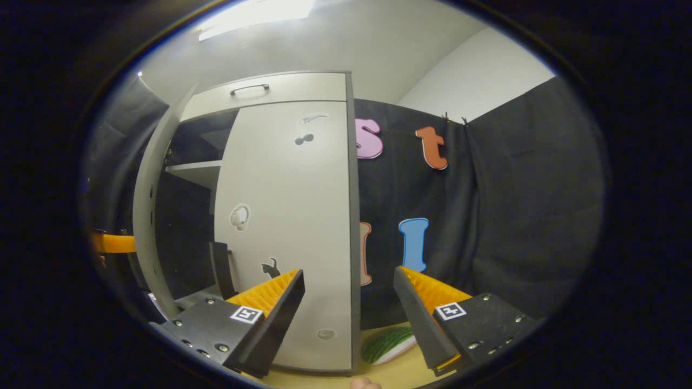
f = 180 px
point (493, 166) z-depth	66.6 cm
point (378, 120) distance to camera	77.4 cm
larger camera distance point (418, 104) or point (281, 79)	Point (418, 104)
point (435, 263) camera depth	71.6 cm
sensor-to-point (354, 156) distance	30.9 cm
